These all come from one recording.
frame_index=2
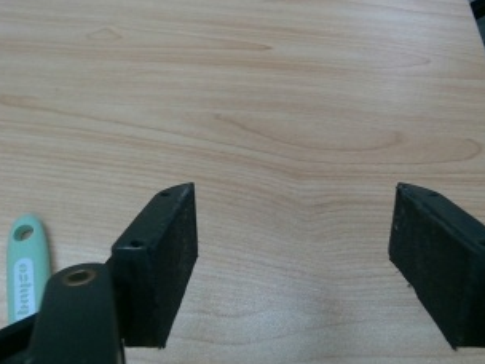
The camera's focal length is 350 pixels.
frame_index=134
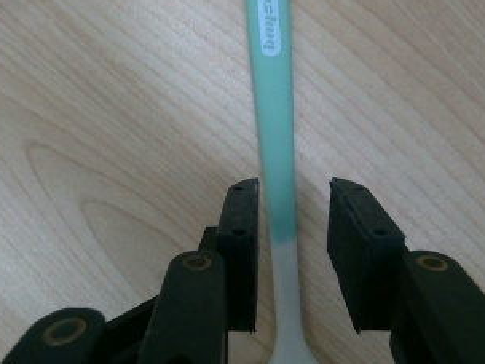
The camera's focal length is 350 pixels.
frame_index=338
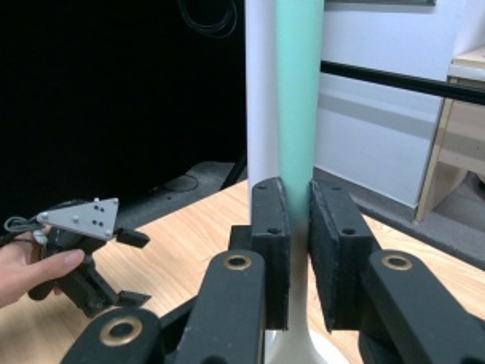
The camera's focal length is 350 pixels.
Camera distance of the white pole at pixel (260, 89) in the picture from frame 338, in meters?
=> About 0.173 meters.
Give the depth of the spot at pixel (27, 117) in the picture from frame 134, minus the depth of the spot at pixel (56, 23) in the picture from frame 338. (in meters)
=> -1.092 meters.
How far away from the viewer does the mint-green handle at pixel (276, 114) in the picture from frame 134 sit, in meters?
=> About 0.124 meters.
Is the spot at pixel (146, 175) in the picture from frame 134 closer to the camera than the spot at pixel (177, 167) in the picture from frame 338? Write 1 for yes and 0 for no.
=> 1
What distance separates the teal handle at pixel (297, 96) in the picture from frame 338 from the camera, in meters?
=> About 0.085 meters.
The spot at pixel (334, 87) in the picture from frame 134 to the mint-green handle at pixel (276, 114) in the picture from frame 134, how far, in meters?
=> About 0.025 meters.
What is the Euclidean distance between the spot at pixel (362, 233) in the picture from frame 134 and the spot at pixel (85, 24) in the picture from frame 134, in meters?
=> About 0.122 meters.
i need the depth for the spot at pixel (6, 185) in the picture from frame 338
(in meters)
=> About 1.323 meters.
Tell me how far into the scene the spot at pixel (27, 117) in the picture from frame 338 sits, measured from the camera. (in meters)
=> About 1.280 meters.
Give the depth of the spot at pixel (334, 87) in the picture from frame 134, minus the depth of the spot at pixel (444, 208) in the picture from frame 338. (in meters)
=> -1.501 meters.
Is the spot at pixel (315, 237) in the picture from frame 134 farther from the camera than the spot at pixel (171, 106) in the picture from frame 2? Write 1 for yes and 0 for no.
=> 0
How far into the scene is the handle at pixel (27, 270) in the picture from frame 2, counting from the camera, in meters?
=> About 0.140 meters.
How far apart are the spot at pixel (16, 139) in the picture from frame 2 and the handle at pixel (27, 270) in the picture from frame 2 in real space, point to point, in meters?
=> About 0.075 meters.
